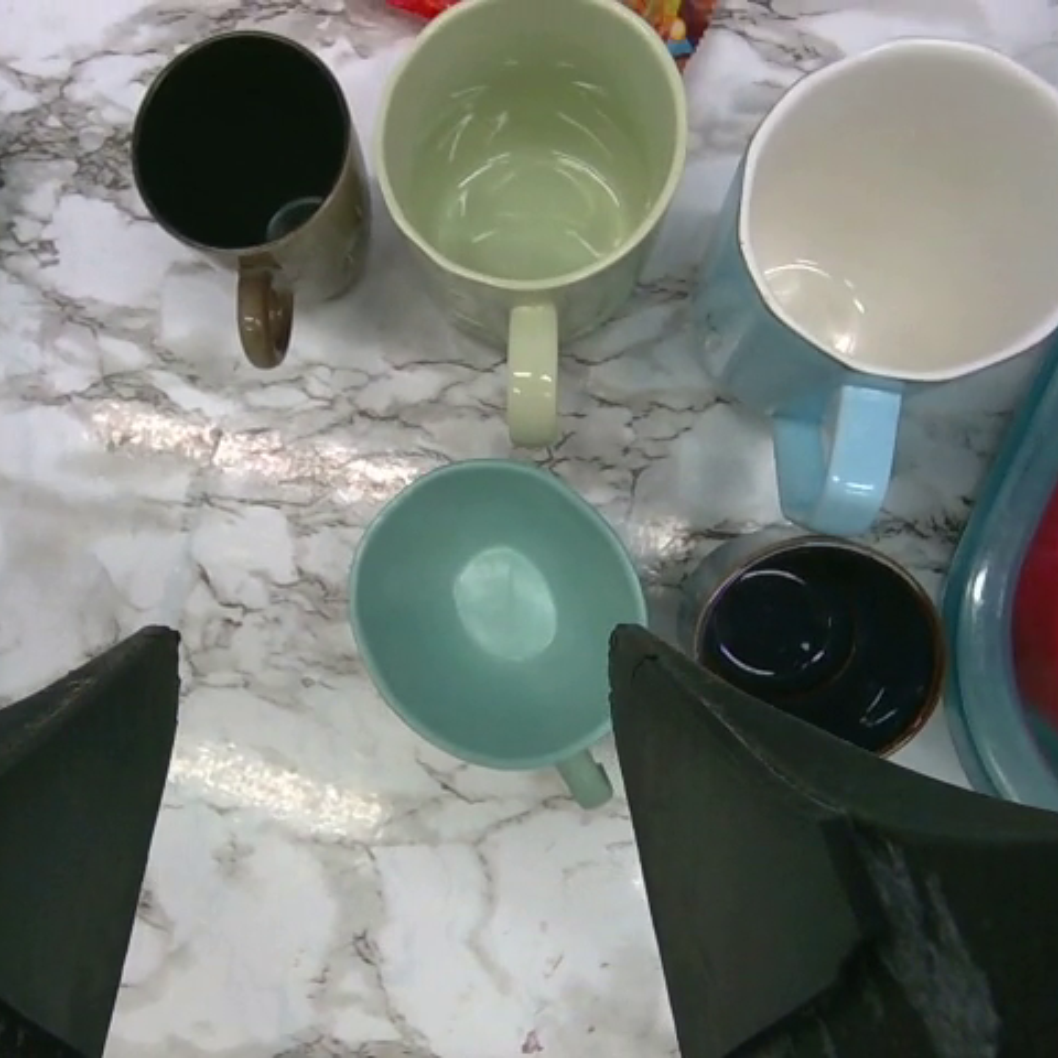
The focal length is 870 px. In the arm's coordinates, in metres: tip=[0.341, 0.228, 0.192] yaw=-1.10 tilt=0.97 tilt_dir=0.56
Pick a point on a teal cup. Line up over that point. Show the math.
Teal cup: pixel (497, 585)
Where the gripper would land: (473, 628)
Gap right in the image: about 0.010 m
Gap up in the image: about 0.016 m
Image right, in the arm's axes = (cos(yaw), sin(yaw)) = (cos(-1.10), sin(-1.10)) = (0.454, -0.891)
Image up, in the arm's axes = (-sin(yaw), cos(yaw)) = (0.891, 0.454)
Move = gap right * image right + gap up * image up = 0.010 * (0.454, -0.891) + 0.016 * (0.891, 0.454) = (0.019, -0.002) m
New position = tip + move = (0.341, 0.228) + (0.019, -0.002) = (0.360, 0.226) m
Distance to move = sqrt(0.019^2 + (-0.002)^2) = 0.019 m
Already lined up (within 0.02 m)? 0.019 < 0.02, so yes
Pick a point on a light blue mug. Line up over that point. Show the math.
Light blue mug: pixel (909, 232)
Where the gripper would land: (473, 628)
Gap right in the image: about 0.137 m
Gap up in the image: about 0.117 m
Image right, in the arm's axes = (cos(yaw), sin(yaw)) = (cos(-1.10), sin(-1.10)) = (0.454, -0.891)
Image up, in the arm's axes = (-sin(yaw), cos(yaw)) = (0.891, 0.454)
Move = gap right * image right + gap up * image up = 0.137 * (0.454, -0.891) + 0.117 * (0.891, 0.454) = (0.166, -0.069) m
New position = tip + move = (0.341, 0.228) + (0.166, -0.069) = (0.507, 0.159) m
Distance to move = sqrt(0.166^2 + (-0.069)^2) = 0.180 m
Already lined up (within 0.02 m)? 0.180 >= 0.02, so no
